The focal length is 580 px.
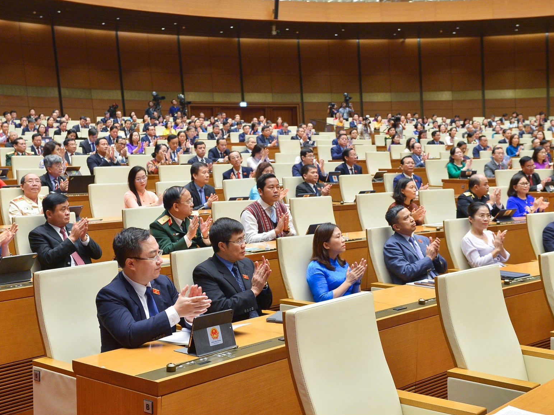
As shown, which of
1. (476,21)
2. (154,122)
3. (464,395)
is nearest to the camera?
(464,395)

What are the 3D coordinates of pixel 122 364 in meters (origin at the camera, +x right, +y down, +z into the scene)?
(-0.46, 0.47, 1.72)

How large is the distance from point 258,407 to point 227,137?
873 centimetres

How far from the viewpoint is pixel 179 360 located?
68.7 inches

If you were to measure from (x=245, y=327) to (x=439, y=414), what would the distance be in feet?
2.61

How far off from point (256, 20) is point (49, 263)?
11960 mm

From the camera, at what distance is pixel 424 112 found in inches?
692

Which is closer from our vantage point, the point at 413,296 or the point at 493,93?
the point at 413,296

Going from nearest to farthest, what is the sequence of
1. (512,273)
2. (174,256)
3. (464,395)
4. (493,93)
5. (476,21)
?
1. (464,395)
2. (174,256)
3. (512,273)
4. (476,21)
5. (493,93)

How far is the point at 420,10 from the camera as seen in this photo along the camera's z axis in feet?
47.5

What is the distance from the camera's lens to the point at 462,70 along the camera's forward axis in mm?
17482

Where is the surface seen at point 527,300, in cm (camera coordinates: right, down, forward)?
(122, 45, 290)

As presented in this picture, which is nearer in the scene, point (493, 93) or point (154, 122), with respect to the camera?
point (154, 122)

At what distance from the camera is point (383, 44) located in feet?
56.8

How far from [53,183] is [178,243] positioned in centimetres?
215

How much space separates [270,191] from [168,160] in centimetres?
322

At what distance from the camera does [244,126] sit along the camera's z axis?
10.4m

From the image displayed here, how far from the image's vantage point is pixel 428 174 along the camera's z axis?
712 centimetres

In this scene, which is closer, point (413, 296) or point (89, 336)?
point (89, 336)

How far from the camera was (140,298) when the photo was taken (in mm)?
2060

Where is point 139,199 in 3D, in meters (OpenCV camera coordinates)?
(-1.06, -0.06, 4.48)

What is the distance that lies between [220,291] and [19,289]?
2.94 feet

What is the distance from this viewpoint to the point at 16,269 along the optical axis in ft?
8.66
